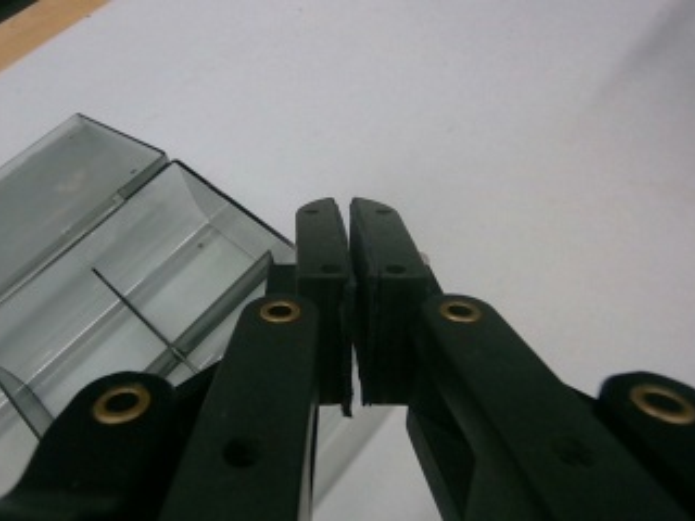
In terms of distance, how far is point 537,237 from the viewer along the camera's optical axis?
0.243 meters

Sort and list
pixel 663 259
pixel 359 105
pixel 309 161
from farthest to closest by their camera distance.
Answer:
pixel 359 105
pixel 309 161
pixel 663 259

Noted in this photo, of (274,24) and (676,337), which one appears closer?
(676,337)

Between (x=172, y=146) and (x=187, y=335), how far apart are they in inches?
5.46

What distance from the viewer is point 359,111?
293 mm

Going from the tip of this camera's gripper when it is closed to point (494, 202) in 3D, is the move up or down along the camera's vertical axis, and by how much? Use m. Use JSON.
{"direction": "up", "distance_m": 0.032}

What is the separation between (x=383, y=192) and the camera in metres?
0.261

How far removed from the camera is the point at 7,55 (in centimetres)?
35.0

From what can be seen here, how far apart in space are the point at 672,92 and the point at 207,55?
0.969 feet

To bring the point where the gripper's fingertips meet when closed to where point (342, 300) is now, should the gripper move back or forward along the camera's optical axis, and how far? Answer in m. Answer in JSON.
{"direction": "back", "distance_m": 0.028}

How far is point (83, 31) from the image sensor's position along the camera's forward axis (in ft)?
1.143

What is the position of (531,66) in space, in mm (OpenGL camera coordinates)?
(115, 123, -307)

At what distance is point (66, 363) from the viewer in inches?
8.42

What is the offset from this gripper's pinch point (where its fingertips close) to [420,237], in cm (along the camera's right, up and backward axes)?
(3.6, 1.4, -13.4)

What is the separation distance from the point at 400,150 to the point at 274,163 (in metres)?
0.073

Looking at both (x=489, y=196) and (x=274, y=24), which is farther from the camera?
(x=274, y=24)

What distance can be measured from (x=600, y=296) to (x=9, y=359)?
275mm

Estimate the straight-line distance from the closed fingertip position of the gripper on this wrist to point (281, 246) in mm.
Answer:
92

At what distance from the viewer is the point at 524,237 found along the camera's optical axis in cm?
24.3

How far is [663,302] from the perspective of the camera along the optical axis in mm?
223

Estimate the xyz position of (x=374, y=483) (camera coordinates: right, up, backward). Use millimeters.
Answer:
(10, -88, -188)

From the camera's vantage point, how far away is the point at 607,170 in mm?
263

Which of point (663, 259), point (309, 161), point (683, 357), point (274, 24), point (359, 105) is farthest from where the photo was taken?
point (274, 24)

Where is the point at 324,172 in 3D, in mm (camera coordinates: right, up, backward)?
(-14, 50, -270)

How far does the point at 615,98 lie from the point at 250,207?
0.734ft

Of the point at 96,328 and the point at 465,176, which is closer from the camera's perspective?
the point at 96,328

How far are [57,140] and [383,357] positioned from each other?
297 mm
